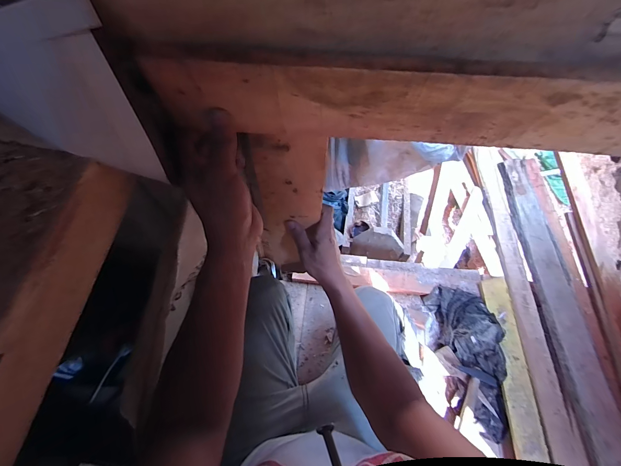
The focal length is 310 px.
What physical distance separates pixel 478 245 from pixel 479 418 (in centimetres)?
127.0

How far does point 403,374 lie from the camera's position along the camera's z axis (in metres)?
0.442

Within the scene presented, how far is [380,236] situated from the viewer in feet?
3.397

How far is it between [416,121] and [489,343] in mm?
752

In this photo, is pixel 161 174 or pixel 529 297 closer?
pixel 161 174

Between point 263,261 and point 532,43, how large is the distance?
73.2 centimetres

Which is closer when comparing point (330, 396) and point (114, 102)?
point (114, 102)

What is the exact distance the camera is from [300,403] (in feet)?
1.746

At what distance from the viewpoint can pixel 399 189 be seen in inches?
49.30

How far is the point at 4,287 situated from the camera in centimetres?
17.7

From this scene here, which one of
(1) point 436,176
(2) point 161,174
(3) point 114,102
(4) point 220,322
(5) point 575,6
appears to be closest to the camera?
(5) point 575,6

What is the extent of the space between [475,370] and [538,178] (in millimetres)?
644

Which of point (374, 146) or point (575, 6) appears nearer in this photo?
point (575, 6)

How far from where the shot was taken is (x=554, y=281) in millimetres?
835

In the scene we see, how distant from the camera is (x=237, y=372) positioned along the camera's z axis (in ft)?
1.148

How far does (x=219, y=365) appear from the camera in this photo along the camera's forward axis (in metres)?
0.324

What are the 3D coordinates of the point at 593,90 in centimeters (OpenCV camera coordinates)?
(19.8, -10.0, 21.4)

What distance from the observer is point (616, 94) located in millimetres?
212

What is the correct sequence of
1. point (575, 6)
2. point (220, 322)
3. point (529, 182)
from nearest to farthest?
point (575, 6) → point (220, 322) → point (529, 182)

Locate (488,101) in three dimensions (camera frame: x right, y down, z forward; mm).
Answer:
(135, -100, 231)

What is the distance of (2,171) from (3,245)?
5.8 cm

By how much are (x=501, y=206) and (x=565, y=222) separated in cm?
18.1

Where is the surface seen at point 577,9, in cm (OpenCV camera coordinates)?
(15.2, -12.7, 17.4)
